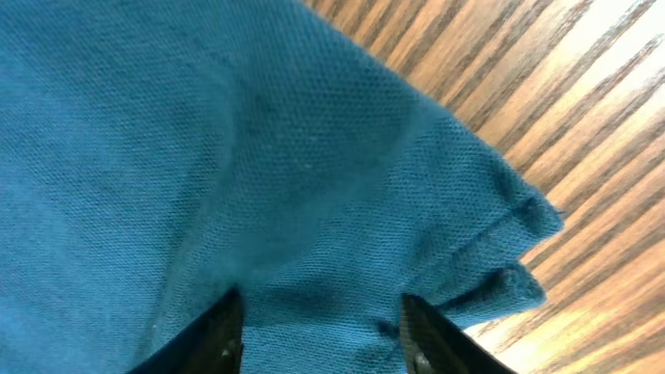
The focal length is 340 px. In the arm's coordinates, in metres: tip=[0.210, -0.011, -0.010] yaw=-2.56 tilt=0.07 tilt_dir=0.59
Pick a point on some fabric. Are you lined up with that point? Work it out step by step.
Fabric: at (227, 157)
Where the gripper would land: (329, 304)
Error right in the image: about -0.025 m
Error up in the image: about 0.044 m
Image right, in the arm's axes = (cos(yaw), sin(yaw)) = (cos(-2.56), sin(-2.56)) = (-0.836, -0.549)
Image up, in the arm's axes = (-sin(yaw), cos(yaw)) = (0.549, -0.836)
Move = error right * image right + error up * image up = -0.025 * (-0.836, -0.549) + 0.044 * (0.549, -0.836) = (0.045, -0.023) m
New position = tip + move = (0.210, -0.011) + (0.045, -0.023) = (0.255, -0.034) m
Length of the move = sqrt(0.045^2 + (-0.023)^2) = 0.051 m
Lined up (within 0.02 m)? 0.051 >= 0.02, so no
